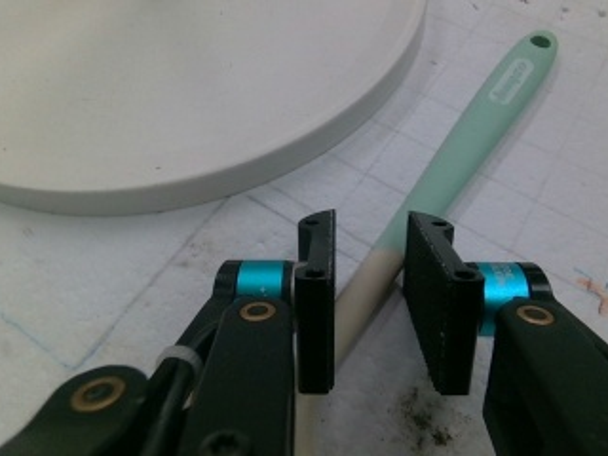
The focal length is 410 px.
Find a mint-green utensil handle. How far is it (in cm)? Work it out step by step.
Position in the image: (504, 95)
Edges: (450, 132), (484, 156)
Span in pixels = √((484 - 450)² + (156 - 132)²) = 42 px
Real span ≈ 1.3 cm
Distance from the camera = focal length · real span / span in pixels = 410 · 1.3 / 42 = 12.7 cm
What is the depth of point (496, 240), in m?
0.12
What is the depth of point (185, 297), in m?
0.11
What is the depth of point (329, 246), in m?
0.08
